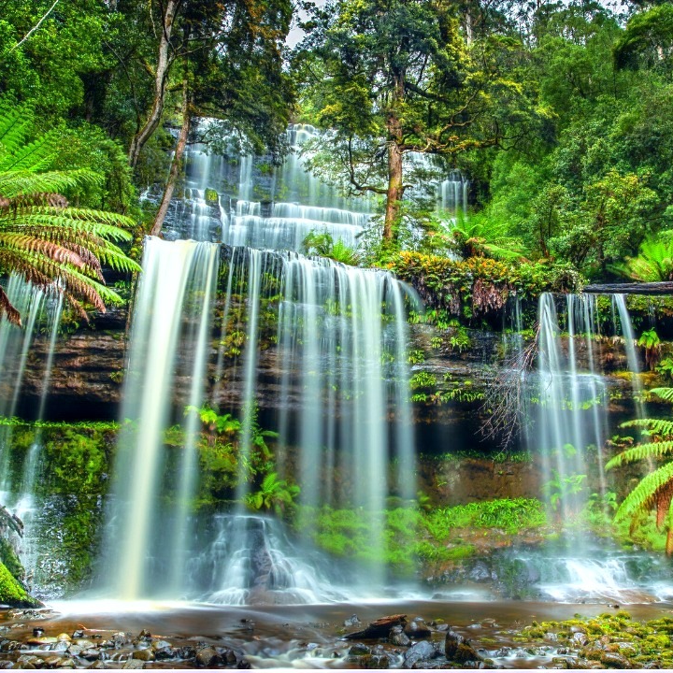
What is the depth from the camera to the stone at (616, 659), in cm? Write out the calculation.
Opposite edges: (599, 660), (633, 665)
Actual size across the line of sight ≈ 26.9 cm
Size in the image = √((633 - 599)² + (665 - 660)²) = 34 px
Focal length ≈ 580 px
Depth = focal length × actual size / size in the image = 580 × 26.9 / 34 = 458.9 cm
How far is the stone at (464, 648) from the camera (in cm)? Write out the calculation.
Opposite edges: (445, 635), (481, 659)
Actual size across the line of sight ≈ 35.2 cm
Size in the image = √((481 - 445)² + (659 - 635)²) = 43 px
Depth = focal length × actual size / size in the image = 580 × 35.2 / 43 = 474.8 cm
